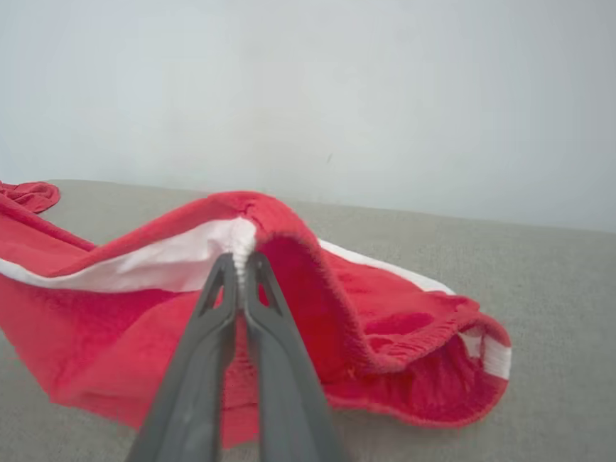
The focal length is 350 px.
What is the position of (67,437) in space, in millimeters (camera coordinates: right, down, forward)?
(-169, 147, 210)

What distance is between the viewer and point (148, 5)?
0.535 m

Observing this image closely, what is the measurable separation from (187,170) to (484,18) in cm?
50.1

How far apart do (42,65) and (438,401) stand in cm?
90.3

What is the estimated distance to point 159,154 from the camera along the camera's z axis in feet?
2.179

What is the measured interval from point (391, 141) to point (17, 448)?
520 millimetres

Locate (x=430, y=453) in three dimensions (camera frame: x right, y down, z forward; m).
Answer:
(0.072, 0.131, 0.204)

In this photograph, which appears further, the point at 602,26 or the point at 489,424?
the point at 602,26

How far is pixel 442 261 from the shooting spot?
37.9cm

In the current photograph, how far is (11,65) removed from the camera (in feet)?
2.293

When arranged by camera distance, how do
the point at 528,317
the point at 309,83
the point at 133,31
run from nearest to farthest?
the point at 528,317
the point at 309,83
the point at 133,31

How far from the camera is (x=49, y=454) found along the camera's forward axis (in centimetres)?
20.0

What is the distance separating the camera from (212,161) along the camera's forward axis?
62.6 centimetres

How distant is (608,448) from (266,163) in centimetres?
51.3

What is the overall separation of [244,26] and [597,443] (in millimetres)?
573

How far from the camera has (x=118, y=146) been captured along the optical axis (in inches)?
27.35

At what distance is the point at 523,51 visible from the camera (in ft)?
1.369

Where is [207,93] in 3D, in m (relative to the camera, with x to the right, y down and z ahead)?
(-0.165, -0.228, 0.570)

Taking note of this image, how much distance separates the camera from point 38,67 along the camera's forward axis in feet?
2.211

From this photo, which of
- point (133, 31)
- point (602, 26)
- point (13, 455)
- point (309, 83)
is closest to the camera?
point (13, 455)

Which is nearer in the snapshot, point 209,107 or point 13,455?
point 13,455

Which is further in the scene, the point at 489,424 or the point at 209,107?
the point at 209,107

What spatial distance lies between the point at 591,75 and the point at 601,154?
8.8 cm
